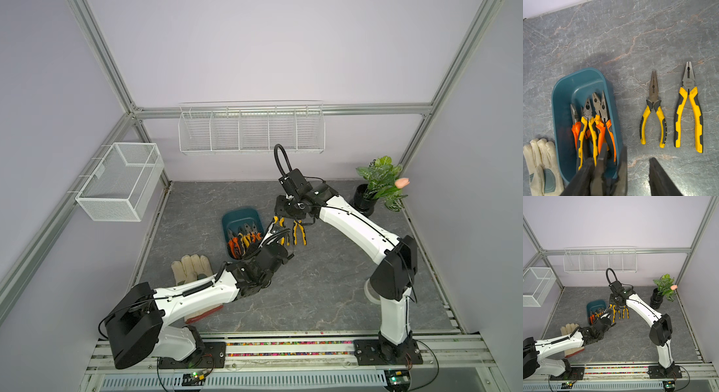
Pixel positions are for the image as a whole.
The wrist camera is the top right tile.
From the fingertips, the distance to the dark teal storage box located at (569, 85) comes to 28.3cm.
